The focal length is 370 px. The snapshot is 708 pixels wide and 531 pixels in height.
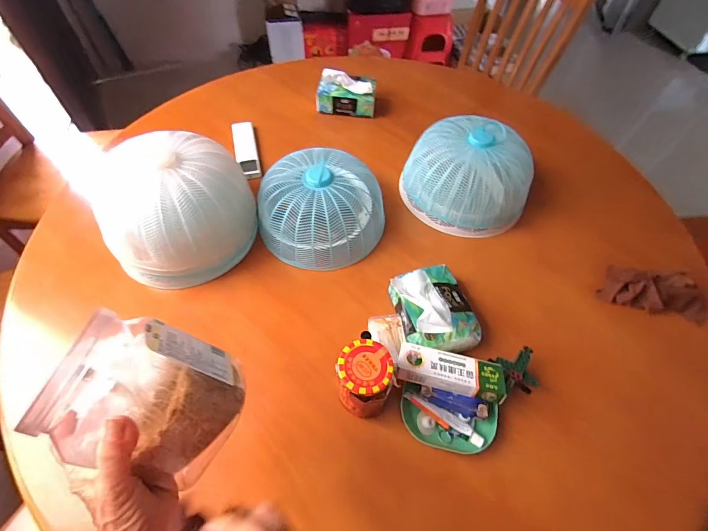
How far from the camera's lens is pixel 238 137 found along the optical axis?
0.809 m

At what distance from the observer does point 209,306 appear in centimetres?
59.4

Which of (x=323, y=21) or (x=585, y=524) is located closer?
(x=585, y=524)

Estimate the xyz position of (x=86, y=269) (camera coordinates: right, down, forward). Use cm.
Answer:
(-45.0, 0.6, 61.9)

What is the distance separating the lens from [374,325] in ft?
1.829

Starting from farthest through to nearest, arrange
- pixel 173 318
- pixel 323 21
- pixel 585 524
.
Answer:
pixel 323 21, pixel 173 318, pixel 585 524

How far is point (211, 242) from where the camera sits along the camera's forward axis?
0.559 m

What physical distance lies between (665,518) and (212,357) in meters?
0.577

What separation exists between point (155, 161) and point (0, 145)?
1.057m

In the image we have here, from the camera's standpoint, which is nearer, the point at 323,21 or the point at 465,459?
the point at 465,459

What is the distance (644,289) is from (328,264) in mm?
508

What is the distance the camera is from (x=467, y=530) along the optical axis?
47.1cm

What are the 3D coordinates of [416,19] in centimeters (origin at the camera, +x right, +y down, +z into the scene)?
(36.9, -144.7, 216.3)

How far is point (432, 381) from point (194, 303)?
1.275 feet

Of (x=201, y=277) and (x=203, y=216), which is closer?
(x=203, y=216)

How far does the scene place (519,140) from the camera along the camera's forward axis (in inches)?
25.85

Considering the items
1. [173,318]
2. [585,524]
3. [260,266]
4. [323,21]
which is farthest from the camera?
[323,21]

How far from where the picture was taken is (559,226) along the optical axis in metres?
0.677

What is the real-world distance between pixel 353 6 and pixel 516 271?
6.972 feet

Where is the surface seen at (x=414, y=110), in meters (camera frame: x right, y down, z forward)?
(0.149, -0.381, 0.907)

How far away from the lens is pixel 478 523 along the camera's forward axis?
474mm

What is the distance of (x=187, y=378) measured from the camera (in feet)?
0.948

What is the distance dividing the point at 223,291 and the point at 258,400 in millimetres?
193
